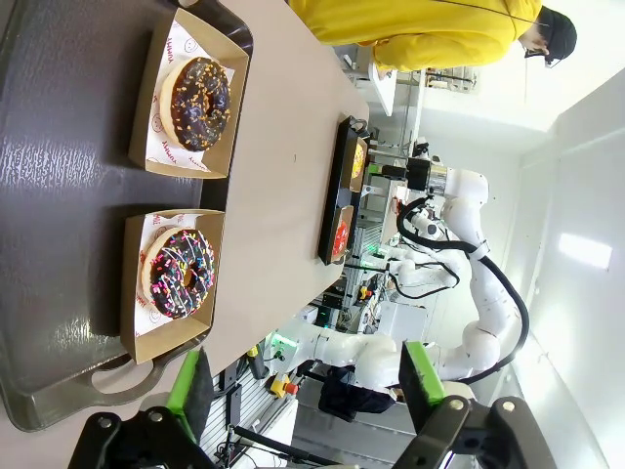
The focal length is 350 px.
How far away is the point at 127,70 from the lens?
0.248m

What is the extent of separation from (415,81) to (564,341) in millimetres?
3105

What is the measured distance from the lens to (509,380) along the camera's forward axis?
3.167 meters

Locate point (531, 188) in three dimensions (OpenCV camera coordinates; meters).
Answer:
(2.657, -0.615, 3.675)

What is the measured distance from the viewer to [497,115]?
3.577m

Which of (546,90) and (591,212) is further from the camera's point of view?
(546,90)

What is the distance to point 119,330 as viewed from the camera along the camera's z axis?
0.305m

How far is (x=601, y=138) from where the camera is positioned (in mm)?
2233

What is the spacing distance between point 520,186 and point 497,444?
476.5 cm

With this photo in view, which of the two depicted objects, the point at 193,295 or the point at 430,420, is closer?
the point at 430,420

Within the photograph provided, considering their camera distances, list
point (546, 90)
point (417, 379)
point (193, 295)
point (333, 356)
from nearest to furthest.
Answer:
point (417, 379) < point (193, 295) < point (333, 356) < point (546, 90)

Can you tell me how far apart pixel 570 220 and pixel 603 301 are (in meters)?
0.992

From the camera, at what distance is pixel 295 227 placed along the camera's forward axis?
0.709m

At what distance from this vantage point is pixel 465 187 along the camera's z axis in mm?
895

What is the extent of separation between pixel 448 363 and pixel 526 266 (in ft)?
10.743

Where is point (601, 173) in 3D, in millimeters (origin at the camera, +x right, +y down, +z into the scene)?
(2451, -556, 2237)

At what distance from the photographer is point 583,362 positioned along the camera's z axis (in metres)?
1.992

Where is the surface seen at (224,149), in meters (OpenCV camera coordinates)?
(-0.096, -0.098, 0.372)

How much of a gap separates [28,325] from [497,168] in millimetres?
4770

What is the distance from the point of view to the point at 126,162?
0.277 meters

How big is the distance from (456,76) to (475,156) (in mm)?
1059

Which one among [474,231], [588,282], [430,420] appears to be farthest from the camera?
[588,282]

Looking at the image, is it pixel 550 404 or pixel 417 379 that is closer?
pixel 417 379
